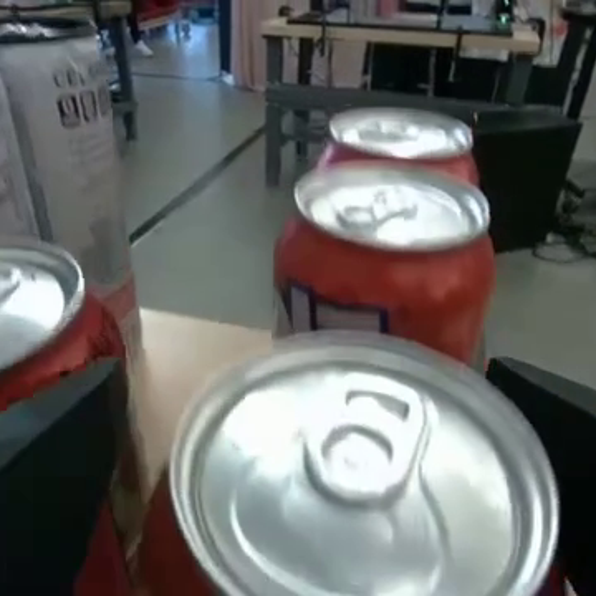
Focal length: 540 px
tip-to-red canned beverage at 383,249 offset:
0.018 meters right, 0.019 meters up, 0.034 meters forward
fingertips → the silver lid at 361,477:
0.038 meters
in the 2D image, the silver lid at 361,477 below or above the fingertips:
below
